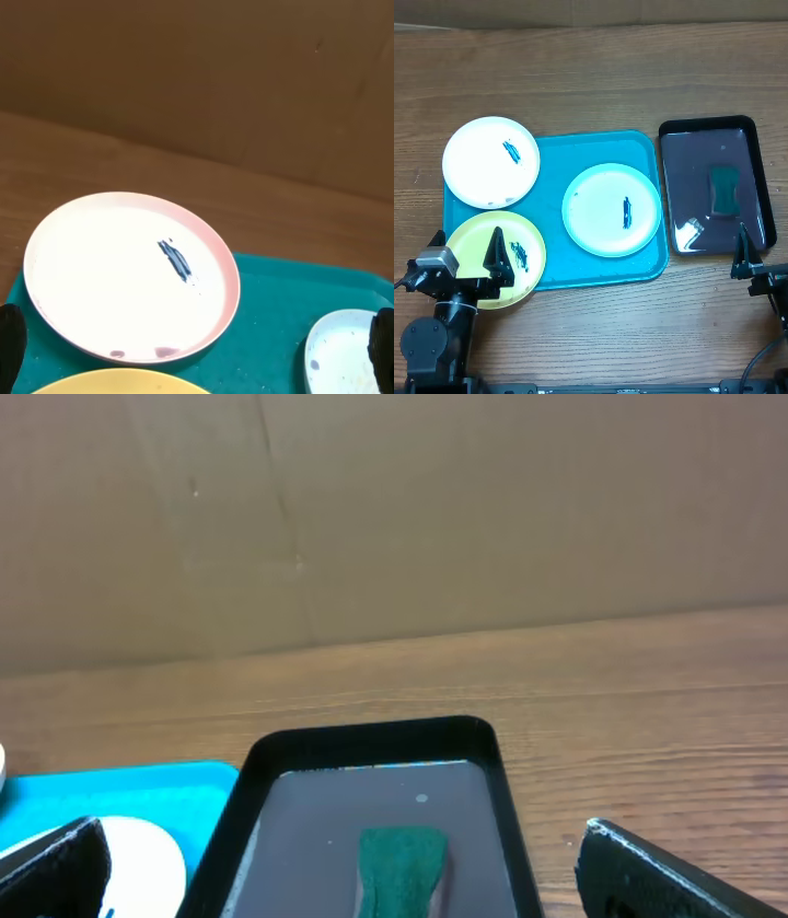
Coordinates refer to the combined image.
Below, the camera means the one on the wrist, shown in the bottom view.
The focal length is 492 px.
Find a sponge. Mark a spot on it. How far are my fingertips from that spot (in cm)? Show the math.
Where the fingertips would meet: at (339, 843), depth: about 9.5 cm
Sponge: at (399, 870), depth: about 27.5 cm
Ahead = object depth - fingertip depth = 27.5 - 9.5 = 18.0 cm
Right of the fingertips: about 3.4 cm
Down from the fingertips: about 8.1 cm
Distance = sqrt(ahead^2 + right^2 + down^2) = sqrt(18.0^2 + 3.4^2 + 8.1^2) = 20.0 cm
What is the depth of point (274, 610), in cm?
65.0
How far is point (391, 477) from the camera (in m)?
0.546
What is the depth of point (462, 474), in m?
0.534
